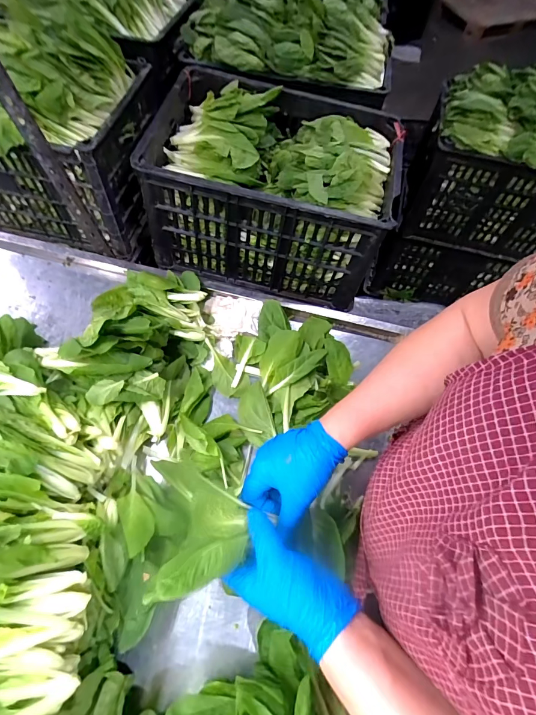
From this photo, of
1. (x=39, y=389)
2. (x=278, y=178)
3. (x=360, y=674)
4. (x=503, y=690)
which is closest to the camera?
(x=503, y=690)

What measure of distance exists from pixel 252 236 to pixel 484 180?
617 millimetres

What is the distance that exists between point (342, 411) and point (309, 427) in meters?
0.043

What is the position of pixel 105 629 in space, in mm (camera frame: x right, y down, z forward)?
(-182, 305, 394)

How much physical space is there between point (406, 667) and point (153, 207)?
0.731 m

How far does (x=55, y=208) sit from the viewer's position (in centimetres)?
74.5

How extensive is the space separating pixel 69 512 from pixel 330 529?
1.047 feet

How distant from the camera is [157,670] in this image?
1.398 ft

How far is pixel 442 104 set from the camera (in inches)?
35.56

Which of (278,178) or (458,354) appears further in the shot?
(278,178)

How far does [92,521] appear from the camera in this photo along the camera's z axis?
0.406 metres

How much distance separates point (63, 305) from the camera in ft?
2.107

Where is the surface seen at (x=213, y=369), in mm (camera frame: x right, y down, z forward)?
(-95, 21, 605)

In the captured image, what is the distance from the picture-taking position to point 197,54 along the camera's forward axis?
70.2 cm

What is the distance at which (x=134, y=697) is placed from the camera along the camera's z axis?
41.5 centimetres

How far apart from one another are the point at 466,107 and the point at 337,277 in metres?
0.507

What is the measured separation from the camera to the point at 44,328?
2.040ft

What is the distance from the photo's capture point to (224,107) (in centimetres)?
64.1

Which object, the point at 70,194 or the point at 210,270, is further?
the point at 210,270

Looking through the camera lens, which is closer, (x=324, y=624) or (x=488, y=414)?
(x=488, y=414)

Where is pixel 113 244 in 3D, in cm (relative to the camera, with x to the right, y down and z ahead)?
(-35.5, -26.1, 81.0)

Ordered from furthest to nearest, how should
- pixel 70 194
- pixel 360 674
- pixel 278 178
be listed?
pixel 278 178, pixel 70 194, pixel 360 674

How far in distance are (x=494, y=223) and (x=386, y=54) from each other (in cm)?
50.7
